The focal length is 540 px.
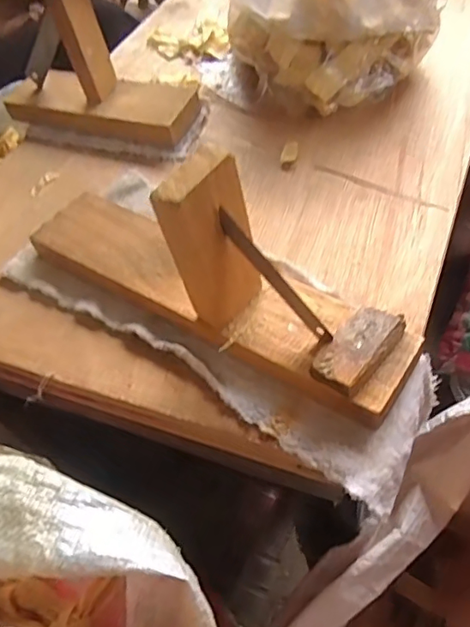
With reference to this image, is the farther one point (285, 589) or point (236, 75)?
point (285, 589)

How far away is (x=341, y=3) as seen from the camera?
1.429ft

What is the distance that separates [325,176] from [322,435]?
23.5cm

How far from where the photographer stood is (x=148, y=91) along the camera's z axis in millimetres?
509

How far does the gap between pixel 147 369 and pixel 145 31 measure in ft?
1.490

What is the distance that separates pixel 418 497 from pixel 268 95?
14.51 inches

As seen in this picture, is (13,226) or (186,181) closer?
(186,181)

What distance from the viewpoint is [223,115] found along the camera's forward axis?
1.693ft

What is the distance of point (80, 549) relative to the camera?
22.0 centimetres

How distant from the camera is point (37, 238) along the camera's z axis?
404 mm

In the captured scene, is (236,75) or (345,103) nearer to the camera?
(345,103)

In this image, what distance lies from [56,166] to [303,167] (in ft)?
0.712

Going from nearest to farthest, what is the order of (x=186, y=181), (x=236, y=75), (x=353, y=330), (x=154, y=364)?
(x=186, y=181), (x=353, y=330), (x=154, y=364), (x=236, y=75)

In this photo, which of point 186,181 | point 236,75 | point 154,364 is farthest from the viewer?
point 236,75

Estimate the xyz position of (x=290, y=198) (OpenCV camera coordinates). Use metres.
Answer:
(0.045, -0.091, 0.431)

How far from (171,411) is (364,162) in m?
0.262

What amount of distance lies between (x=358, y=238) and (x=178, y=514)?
480 millimetres

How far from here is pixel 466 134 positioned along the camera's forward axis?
45.1 centimetres

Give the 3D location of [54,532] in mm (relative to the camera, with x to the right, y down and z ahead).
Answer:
(-74, 91, 225)

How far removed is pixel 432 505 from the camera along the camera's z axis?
0.412 meters

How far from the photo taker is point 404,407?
296 mm

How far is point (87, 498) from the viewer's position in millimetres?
239

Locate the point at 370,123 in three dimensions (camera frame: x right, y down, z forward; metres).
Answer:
(0.122, -0.168, 0.480)
